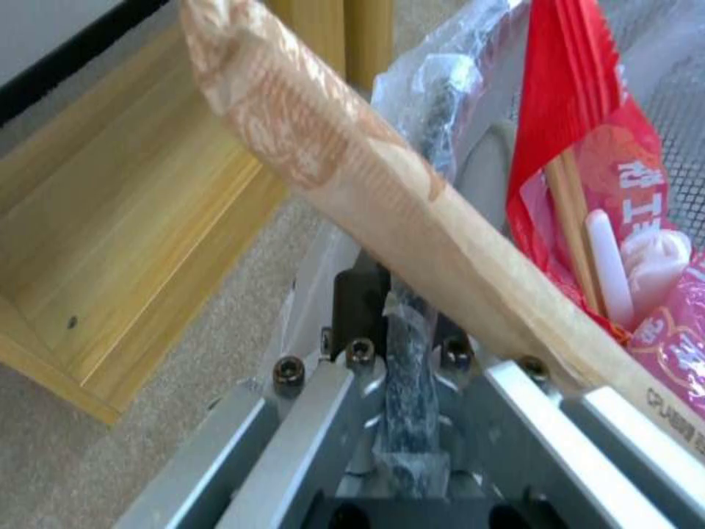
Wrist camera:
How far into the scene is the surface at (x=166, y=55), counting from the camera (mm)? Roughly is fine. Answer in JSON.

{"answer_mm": 727}

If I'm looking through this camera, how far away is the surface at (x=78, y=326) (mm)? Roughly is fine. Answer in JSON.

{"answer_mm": 465}

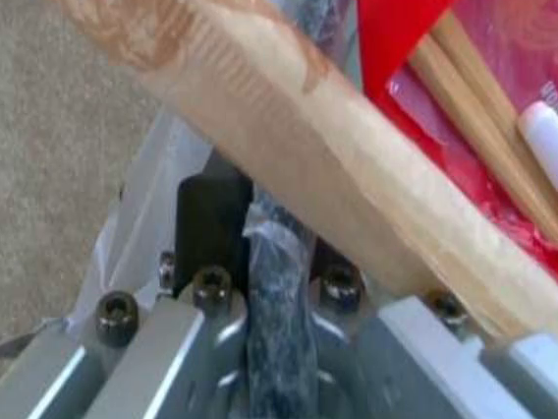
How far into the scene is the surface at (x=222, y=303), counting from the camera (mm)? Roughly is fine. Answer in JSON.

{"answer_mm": 104}

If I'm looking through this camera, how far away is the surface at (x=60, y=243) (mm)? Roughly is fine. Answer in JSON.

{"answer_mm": 440}

